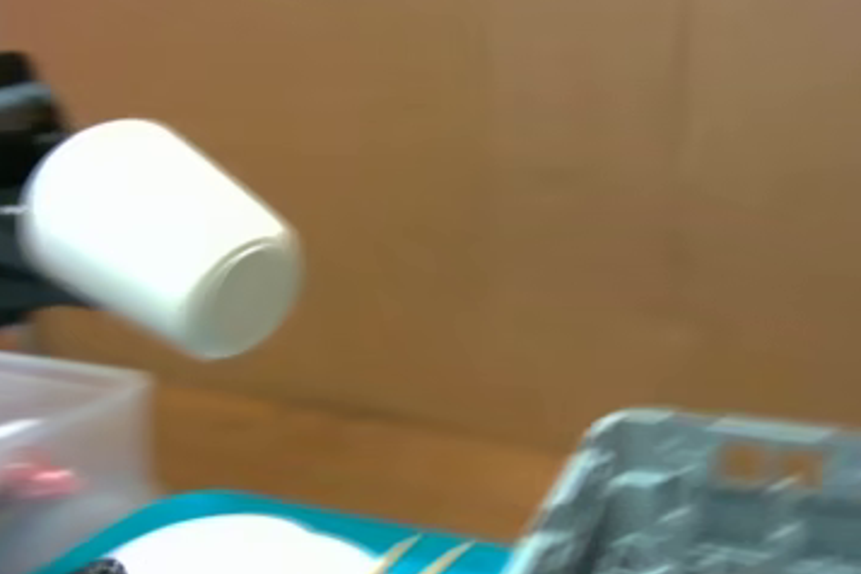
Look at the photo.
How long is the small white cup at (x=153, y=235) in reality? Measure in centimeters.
~11.1 cm

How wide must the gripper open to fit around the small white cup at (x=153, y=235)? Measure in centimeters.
~7.1 cm

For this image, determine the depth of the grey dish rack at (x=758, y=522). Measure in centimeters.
~48.4 cm

